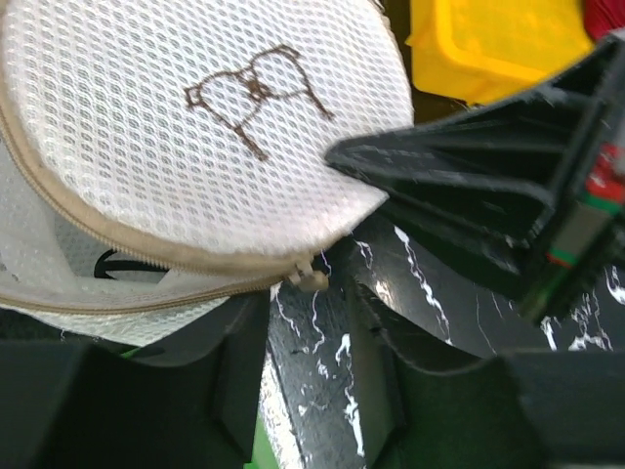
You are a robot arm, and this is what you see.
Operator: Quick one: depth of the point at (x=449, y=77)? A rough figure will do. Tell me briefly.
Robot: It's about 0.31 m away.
Operator: how far between the point at (x=449, y=77) and the point at (x=425, y=117)
A rough figure will do. Tell me briefly.
Robot: roughly 0.04 m
Operator: Say the depth of the point at (x=425, y=117). A rough figure will do. Tell me briefly.
Robot: Close to 0.33 m.
Operator: I want to know how far the point at (x=79, y=155) is from the point at (x=323, y=403). A rough figure will do. Tell me briefly.
Robot: Close to 0.22 m.
Operator: Ranking the point at (x=323, y=403) and the point at (x=78, y=139) by distance from the camera, which comes out farther? Tell me briefly.
Robot: Probably the point at (x=323, y=403).
Operator: Would you say the point at (x=364, y=66) is behind the point at (x=79, y=155), depth-wise, from the camera's view?
Robot: yes
Operator: What's the 3D distance the point at (x=595, y=171) to the point at (x=364, y=66)? A rough figure will do. Tell me briefly.
Robot: That's roughly 0.11 m.
Operator: Please report the distance between the lens and the point at (x=595, y=171). A rough figure will do. Tell me briefly.
Robot: Roughly 0.10 m.
